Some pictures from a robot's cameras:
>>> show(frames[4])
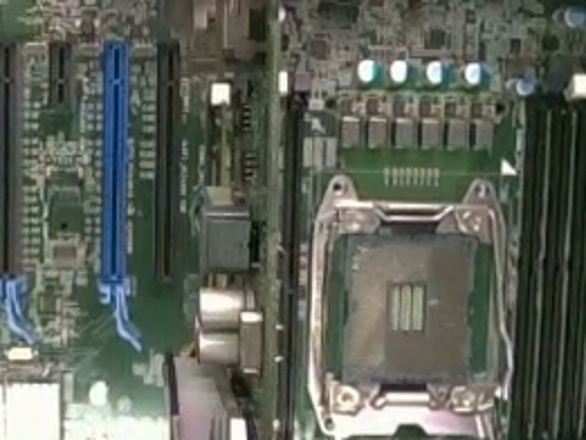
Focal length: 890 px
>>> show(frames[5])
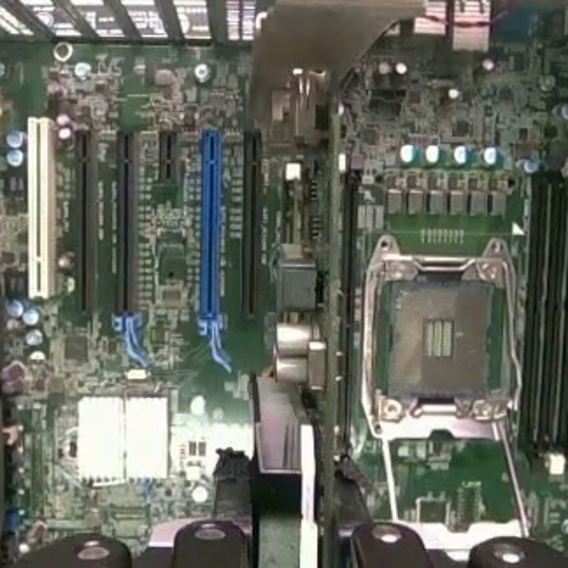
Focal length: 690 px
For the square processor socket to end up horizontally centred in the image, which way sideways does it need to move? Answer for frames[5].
Left
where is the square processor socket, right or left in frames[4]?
Right
